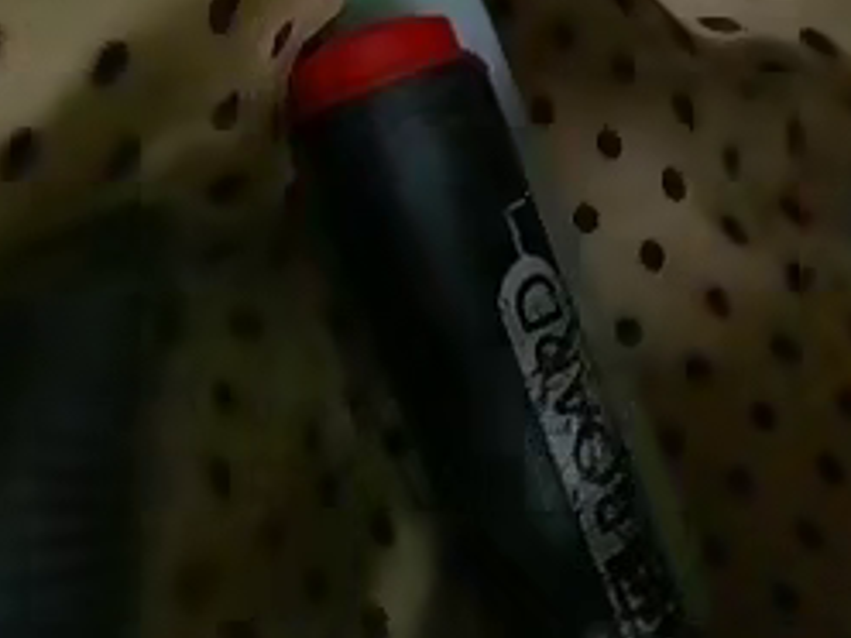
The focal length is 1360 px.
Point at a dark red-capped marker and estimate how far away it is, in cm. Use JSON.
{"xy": [406, 145], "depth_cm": 11.8}
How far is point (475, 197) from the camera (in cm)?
12.0
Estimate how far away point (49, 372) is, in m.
0.072
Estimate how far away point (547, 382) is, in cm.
11.9
